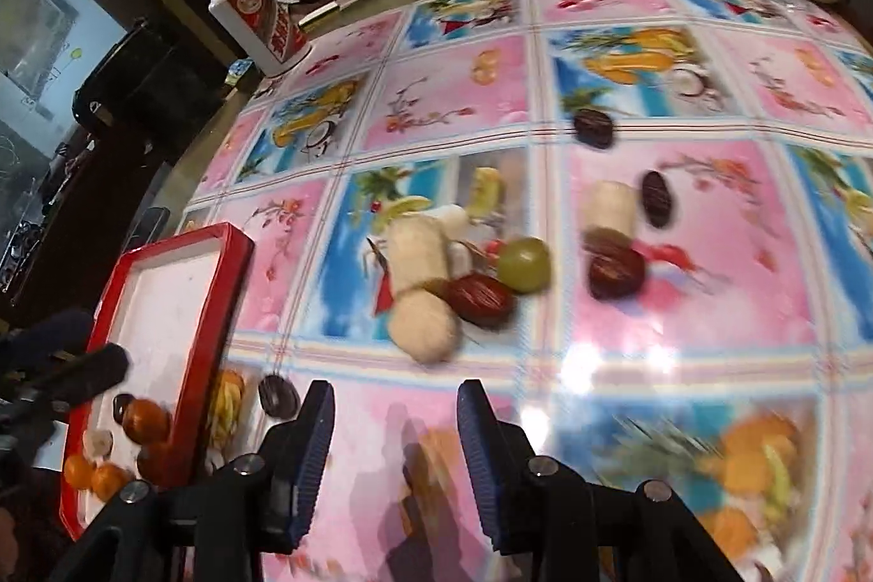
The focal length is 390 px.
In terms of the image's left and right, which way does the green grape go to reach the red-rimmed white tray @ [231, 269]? left
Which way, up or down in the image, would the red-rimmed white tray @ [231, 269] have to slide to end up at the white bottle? up
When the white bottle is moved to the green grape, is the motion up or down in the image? down
